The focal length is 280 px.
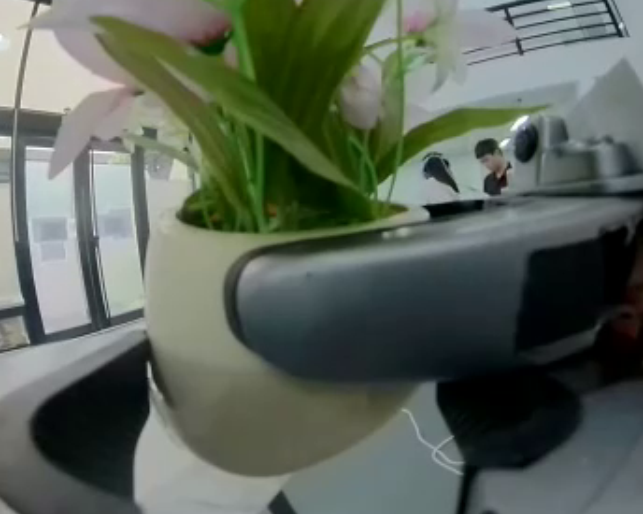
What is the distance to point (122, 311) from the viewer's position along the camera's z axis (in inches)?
128.02

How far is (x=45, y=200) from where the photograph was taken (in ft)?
7.760

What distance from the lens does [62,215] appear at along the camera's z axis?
8.386 feet

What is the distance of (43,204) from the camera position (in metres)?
2.352

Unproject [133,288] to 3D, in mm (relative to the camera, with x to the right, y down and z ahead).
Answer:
(-2490, 517, 3394)

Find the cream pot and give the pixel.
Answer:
[228,402]

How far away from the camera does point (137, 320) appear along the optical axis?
11.169 feet

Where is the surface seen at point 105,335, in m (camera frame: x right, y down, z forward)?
(-2.552, 1.061, 2.917)

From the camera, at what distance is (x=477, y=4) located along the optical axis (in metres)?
2.776

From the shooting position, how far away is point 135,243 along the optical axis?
3.409m

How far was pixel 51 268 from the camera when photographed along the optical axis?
8.139 ft
